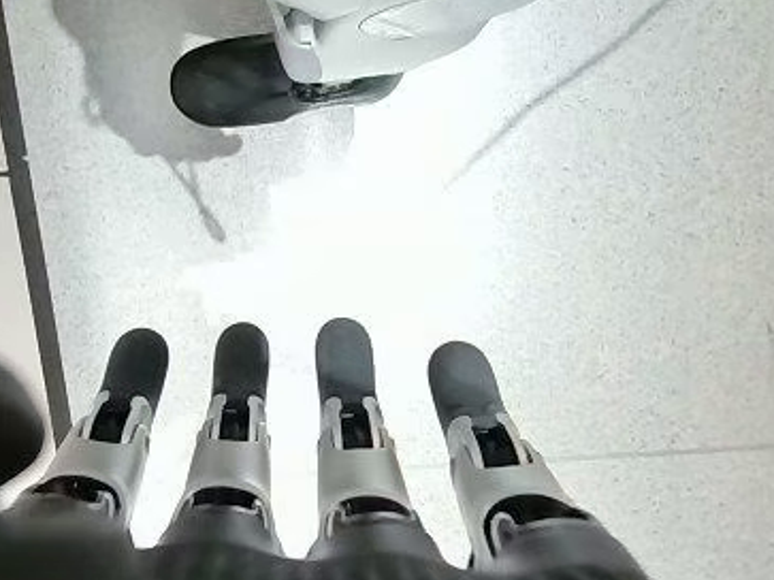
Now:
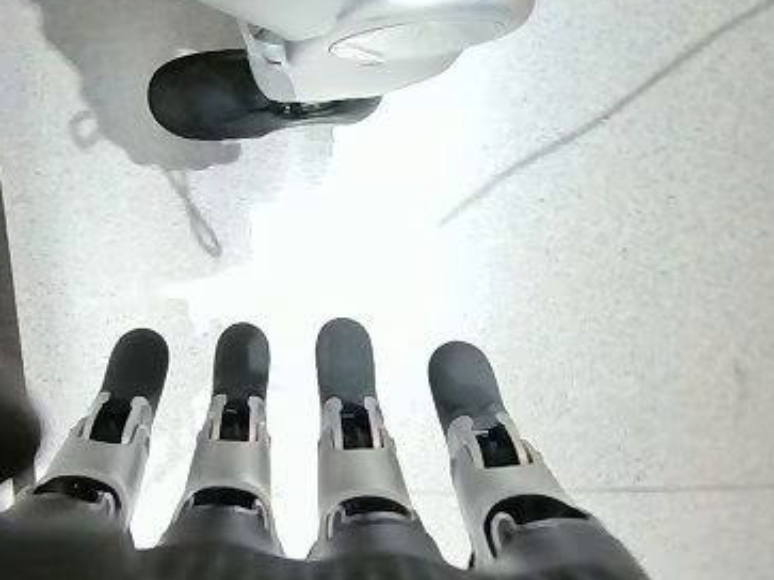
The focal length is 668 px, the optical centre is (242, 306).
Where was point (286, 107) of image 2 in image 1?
[308, 89]
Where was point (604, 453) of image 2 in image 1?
[638, 418]
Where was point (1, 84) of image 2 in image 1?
[26, 82]
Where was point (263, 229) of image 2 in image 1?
[288, 212]
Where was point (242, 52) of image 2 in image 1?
[265, 36]
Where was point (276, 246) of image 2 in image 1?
[301, 228]
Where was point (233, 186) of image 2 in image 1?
[256, 171]
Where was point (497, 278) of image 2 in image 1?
[524, 249]
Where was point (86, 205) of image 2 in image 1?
[114, 198]
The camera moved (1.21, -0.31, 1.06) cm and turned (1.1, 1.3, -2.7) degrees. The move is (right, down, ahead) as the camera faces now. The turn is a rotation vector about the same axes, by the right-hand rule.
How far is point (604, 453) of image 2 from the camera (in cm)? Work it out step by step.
In image 1: (638, 418)
Lens distortion: too large to triangulate
Depth by eye ≈ 60.7 cm
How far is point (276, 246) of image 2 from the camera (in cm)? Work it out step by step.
In image 1: (301, 228)
Lens distortion: small
Without the rotation = (301, 228) rotated by (-1.1, -1.3, 2.7) degrees = (289, 244)
Parallax in x = 289 − 276 = 13 px
Pixels from centre = 289 − 242 = 47 px
Depth = (focal length × move right − pixels from centre × move ahead) ÷ parallax = (668 × 1.21 − 47 × 1.06) ÷ 13 = (808.28 − 49.82) ÷ 13 = 758.46 ÷ 13 = 58.3 cm
